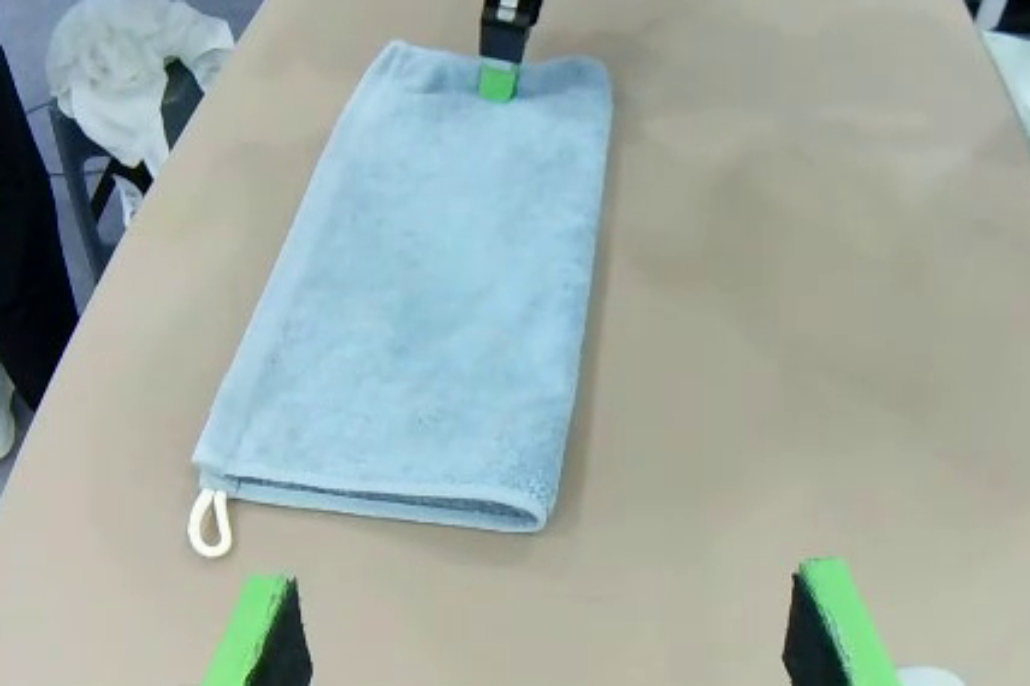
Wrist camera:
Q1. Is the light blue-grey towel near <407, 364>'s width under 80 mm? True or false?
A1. False.

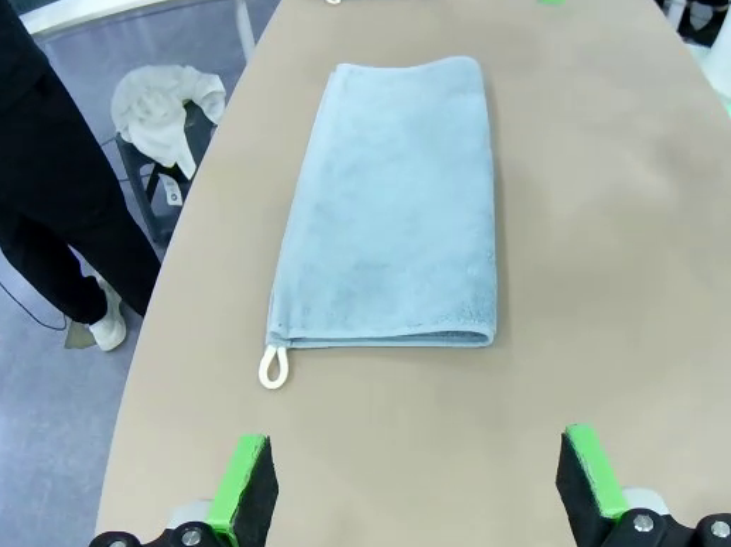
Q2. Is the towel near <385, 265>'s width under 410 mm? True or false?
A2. True.

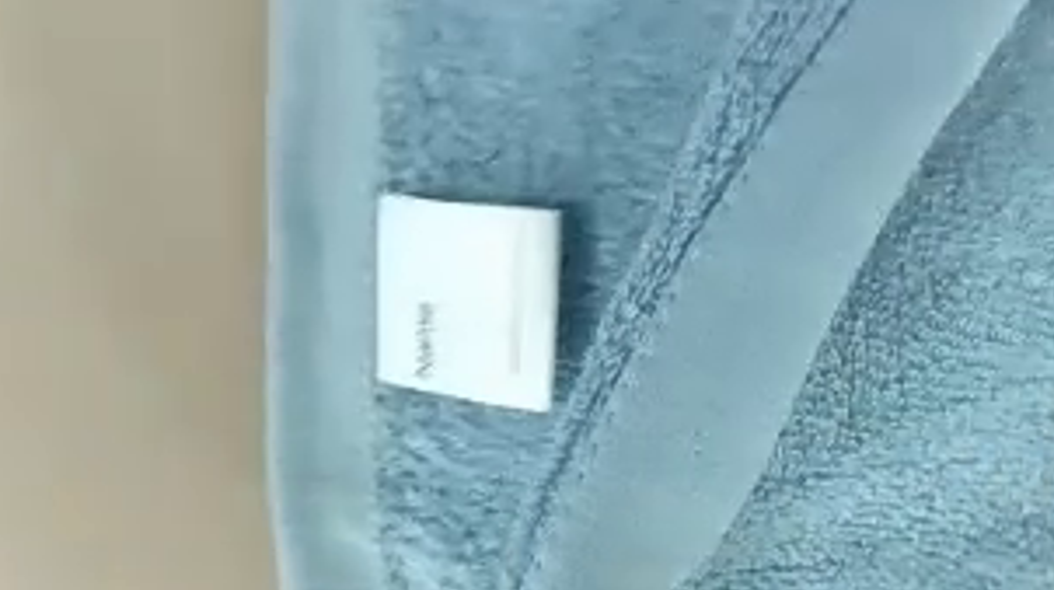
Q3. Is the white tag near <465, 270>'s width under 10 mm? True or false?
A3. False.

